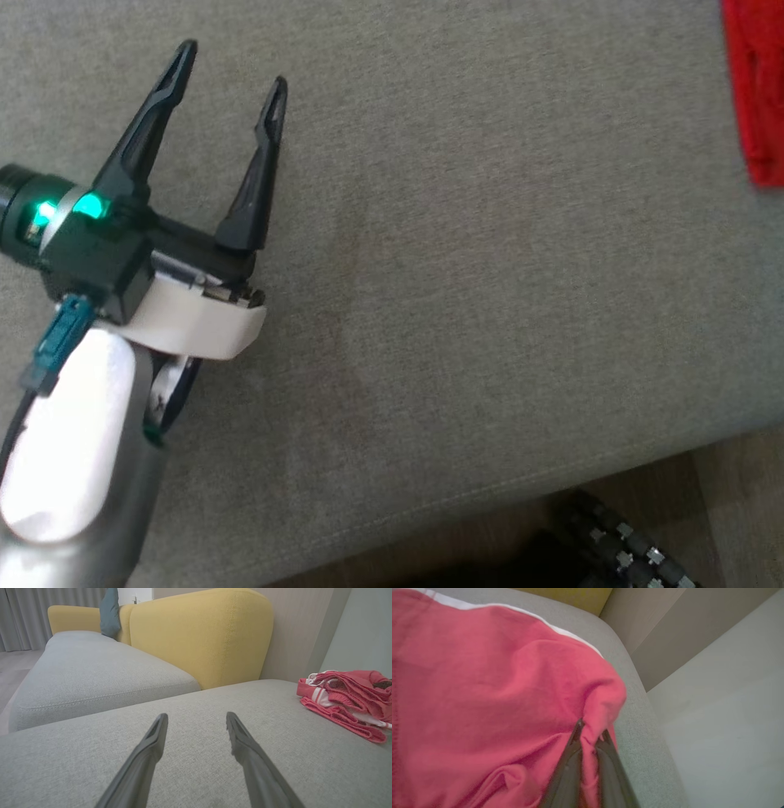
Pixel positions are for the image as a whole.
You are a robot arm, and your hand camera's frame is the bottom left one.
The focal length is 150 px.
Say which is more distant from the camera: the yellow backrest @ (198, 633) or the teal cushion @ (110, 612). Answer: Measured from the camera, the farther of the yellow backrest @ (198, 633) and the teal cushion @ (110, 612) is the teal cushion.
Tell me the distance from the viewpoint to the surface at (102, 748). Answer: The distance from the camera to the surface at (102, 748) comes out to 172 mm.
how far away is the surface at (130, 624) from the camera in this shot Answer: The surface at (130, 624) is at a depth of 1260 mm.
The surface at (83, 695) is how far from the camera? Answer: From where the picture was taken, the surface at (83, 695) is about 373 mm away.
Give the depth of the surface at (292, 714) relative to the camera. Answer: Relative to the camera, the surface at (292, 714) sits at a depth of 282 mm.
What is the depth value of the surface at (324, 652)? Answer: Relative to the camera, the surface at (324, 652) sits at a depth of 691 mm.
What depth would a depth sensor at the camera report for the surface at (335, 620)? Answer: The surface at (335, 620) lies at roughly 615 mm from the camera.
